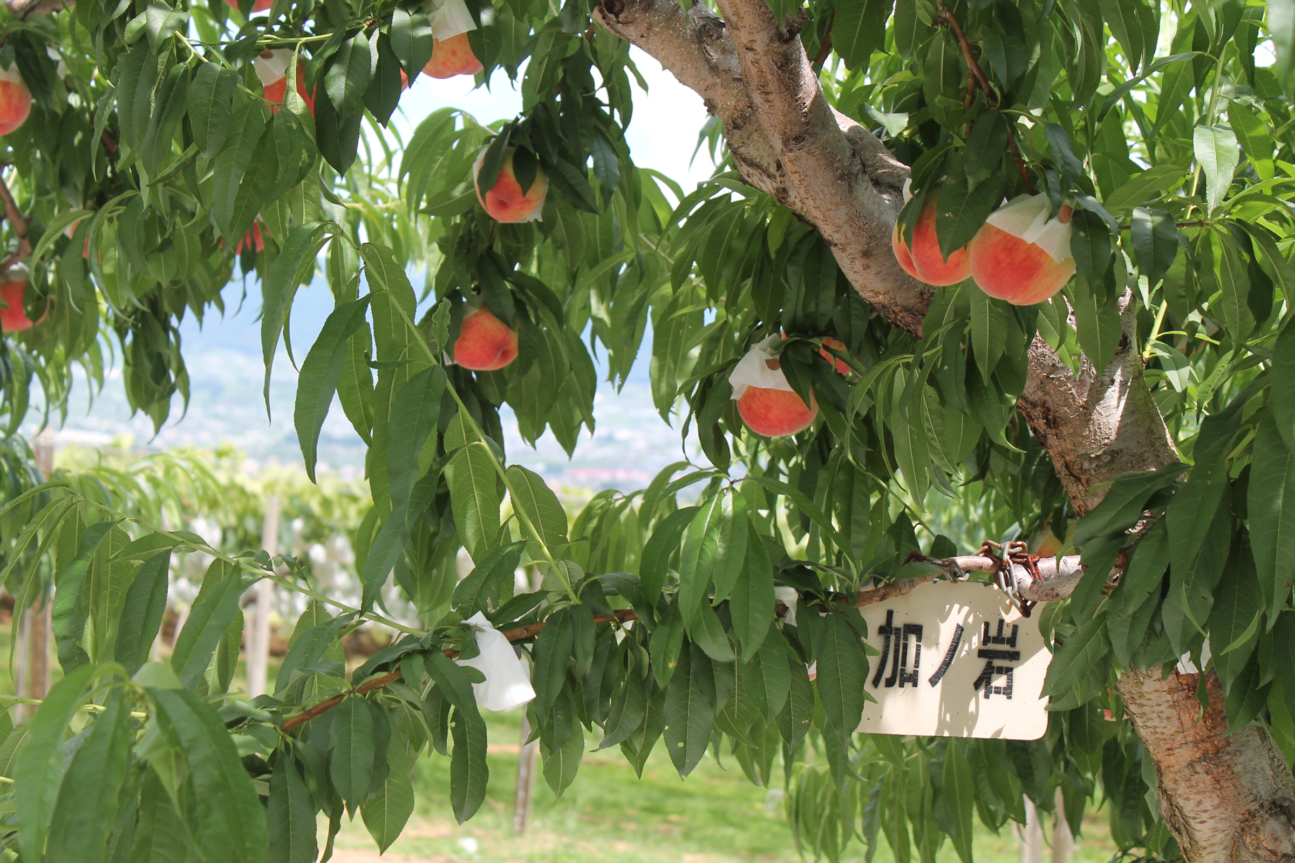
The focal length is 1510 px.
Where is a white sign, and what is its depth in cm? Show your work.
Position in the image: (956, 664)
Endpoints: (868, 641), (1041, 685)
Apparent size = √((1041 − 868)² + (685 − 641)²) = 179 px
Actual size ≈ 15.7 cm
Depth = focal length × actual size / apparent size = 1510 × 15.7 / 179 = 132.4 cm
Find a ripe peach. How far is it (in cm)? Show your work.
Position in the image: (1023, 251)
Endpoints: (994, 296), (1063, 205)
Apparent size = √((1063 − 994)² + (296 − 205)²) = 114 px
Actual size ≈ 8.4 cm
Depth = focal length × actual size / apparent size = 1510 × 8.4 / 114 = 111.3 cm
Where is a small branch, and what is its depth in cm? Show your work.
Position in the image: (1031, 588)
Endpoints: (286, 724), (1083, 568)
Apparent size = √((1083 − 286)² + (724 − 568)²) = 812 px
Actual size ≈ 70.5 cm
Depth = focal length × actual size / apparent size = 1510 × 70.5 / 812 = 131.1 cm
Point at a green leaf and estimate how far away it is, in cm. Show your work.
Position in the image: (286, 289)
Endpoints: (266, 413), (307, 224)
Apparent size = √((307 − 266)² + (413 − 224)²) = 193 px
Actual size ≈ 13.4 cm
Depth = focal length × actual size / apparent size = 1510 × 13.4 / 193 = 104.8 cm
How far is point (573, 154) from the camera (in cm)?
145.9
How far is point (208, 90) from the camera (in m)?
1.16
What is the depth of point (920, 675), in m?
1.31
